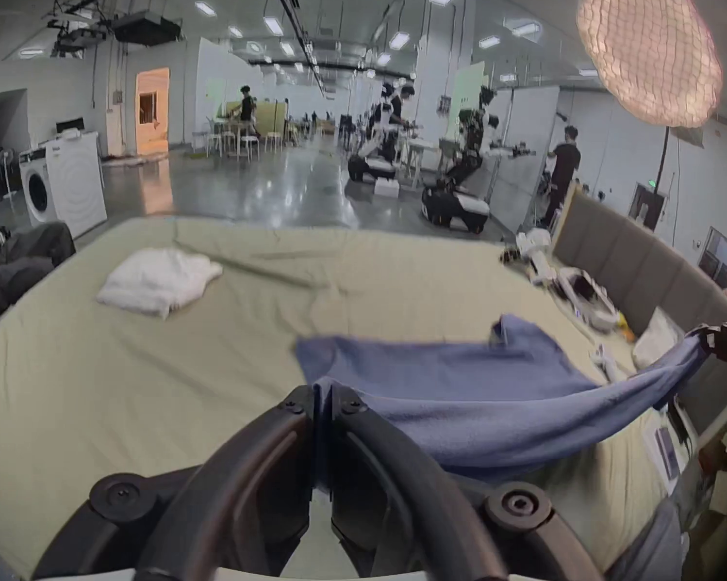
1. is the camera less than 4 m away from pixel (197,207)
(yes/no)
Yes.
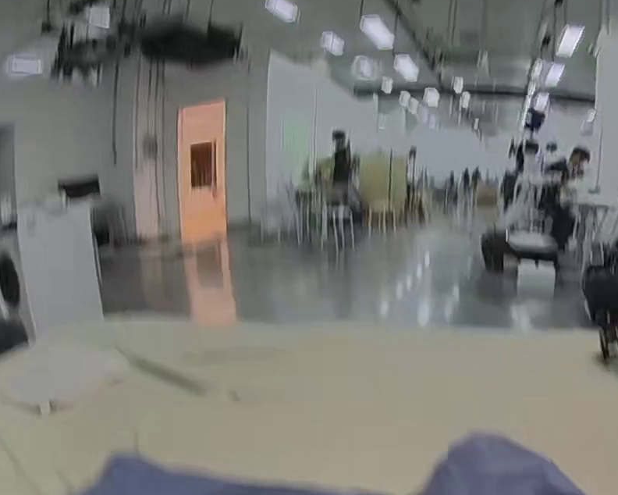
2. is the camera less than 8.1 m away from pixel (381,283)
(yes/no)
Yes.
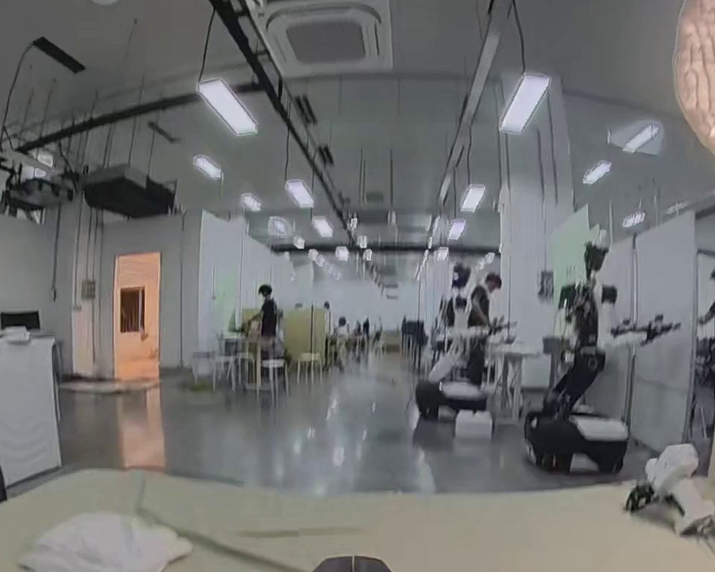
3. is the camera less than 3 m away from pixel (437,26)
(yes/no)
No.
